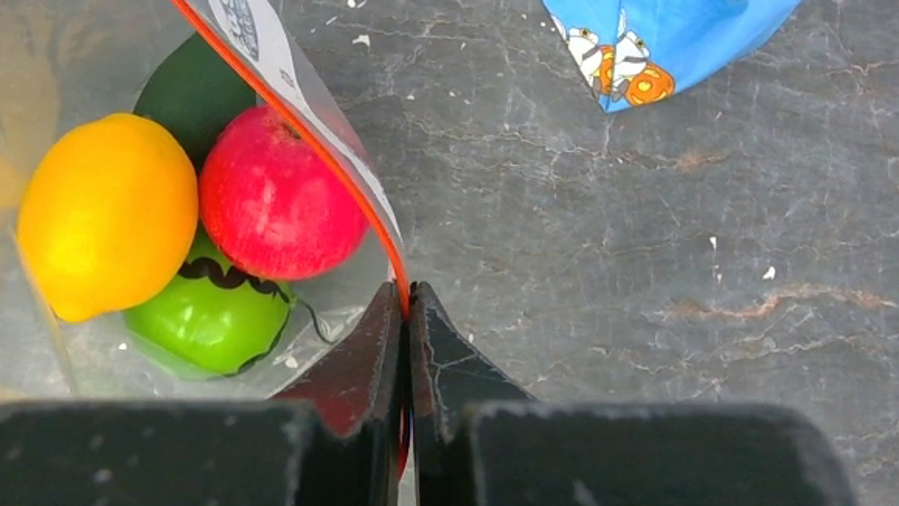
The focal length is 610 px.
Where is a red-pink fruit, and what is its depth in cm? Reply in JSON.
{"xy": [280, 214], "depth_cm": 24.8}
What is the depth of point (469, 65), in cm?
38.5
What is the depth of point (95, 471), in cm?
3.2
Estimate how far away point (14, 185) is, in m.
0.344
